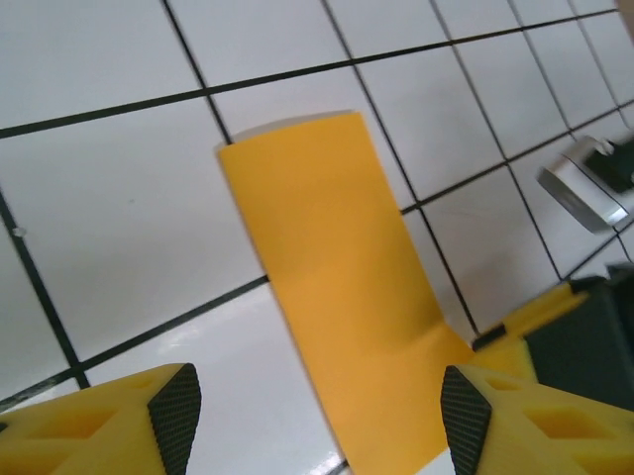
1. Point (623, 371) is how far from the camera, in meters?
Close to 0.144 meters.
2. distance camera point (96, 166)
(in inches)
Roughly 6.7 inches from the viewpoint.
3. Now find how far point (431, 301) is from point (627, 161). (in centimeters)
11.9 centimeters
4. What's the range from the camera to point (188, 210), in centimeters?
Approximately 18.5 centimeters.
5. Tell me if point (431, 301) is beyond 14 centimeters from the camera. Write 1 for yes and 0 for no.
1
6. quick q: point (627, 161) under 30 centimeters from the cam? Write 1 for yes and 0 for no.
1
